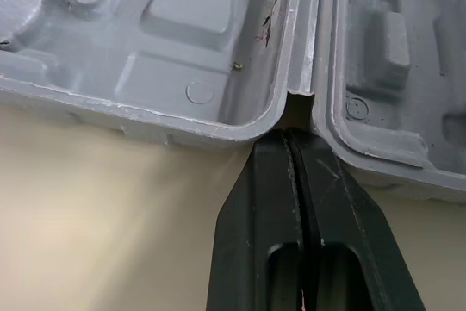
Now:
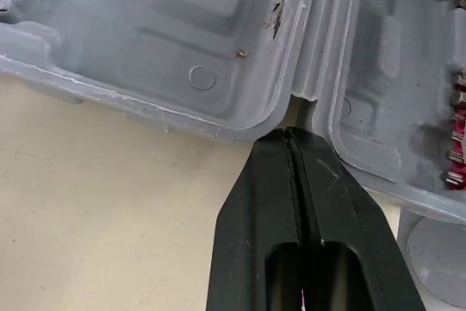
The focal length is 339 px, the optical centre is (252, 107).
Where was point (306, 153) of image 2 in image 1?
on the gripper
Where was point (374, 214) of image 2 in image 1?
on the gripper
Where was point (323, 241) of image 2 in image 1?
on the gripper
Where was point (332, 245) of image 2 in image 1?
on the gripper
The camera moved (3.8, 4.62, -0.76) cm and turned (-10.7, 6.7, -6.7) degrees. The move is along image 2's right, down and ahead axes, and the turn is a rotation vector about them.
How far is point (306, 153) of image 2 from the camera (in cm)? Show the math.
In image 1: it moves with the camera, so can't triangulate
Estimated depth ≈ 7.7 cm
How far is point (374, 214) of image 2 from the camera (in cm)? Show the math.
In image 1: it moves with the camera, so can't triangulate
Estimated depth ≈ 6.2 cm
